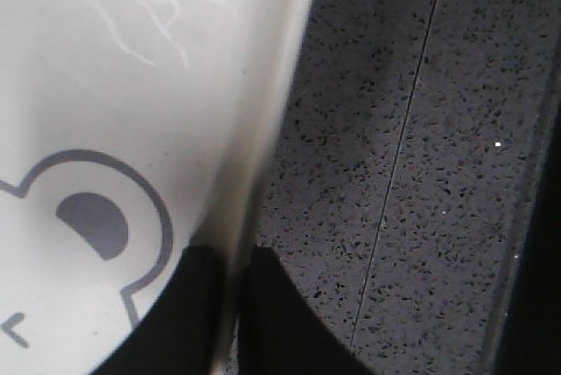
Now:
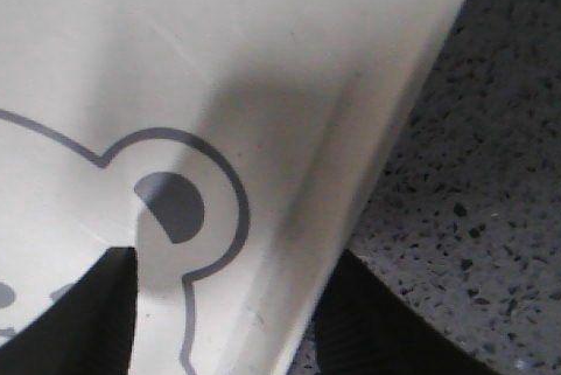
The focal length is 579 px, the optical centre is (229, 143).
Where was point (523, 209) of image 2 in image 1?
[316, 85]
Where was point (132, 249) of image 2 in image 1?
moved
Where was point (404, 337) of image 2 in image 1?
on the gripper
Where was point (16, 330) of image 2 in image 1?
on the gripper
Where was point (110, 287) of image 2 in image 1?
on the gripper
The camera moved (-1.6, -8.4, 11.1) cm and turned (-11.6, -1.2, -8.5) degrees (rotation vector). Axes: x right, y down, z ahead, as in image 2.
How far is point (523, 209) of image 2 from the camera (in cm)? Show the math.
In image 1: (316, 85)
Lens distortion: small
Corrected for the turn = (316, 85) rotated by (11.6, 1.2, 8.5) degrees = (349, -22)
Disparity in y = -22 − 209 = -231 px
Pixels from centre = -22 − 143 = -165 px
Depth = (focal length × move down − pixels from centre × move ahead) ÷ disparity = (579 × (-8.4) − (-165) × 11.1) ÷ (-231) = (-4863.6 − (-1831.5)) ÷ (-231) = -3032.1 ÷ (-231) = 13.1 cm
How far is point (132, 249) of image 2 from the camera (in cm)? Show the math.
In image 1: it moved, so can't triangulate
Depth ≈ 12.8 cm
